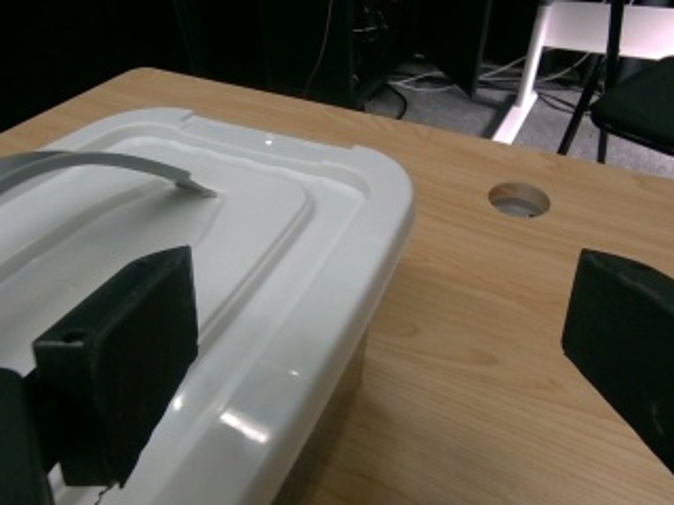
* **less depth (the spot at pixel column 565, row 360 vs the spot at pixel column 106, row 228):** The spot at pixel column 106, row 228
* **measured depth of the spot at pixel column 649, row 95:** 89.0 centimetres
* **the spot at pixel column 146, row 59 depth from viewpoint:** 128.6 centimetres
* **the spot at pixel column 477, row 66 / the spot at pixel column 146, row 59 distance:** 107.1 centimetres
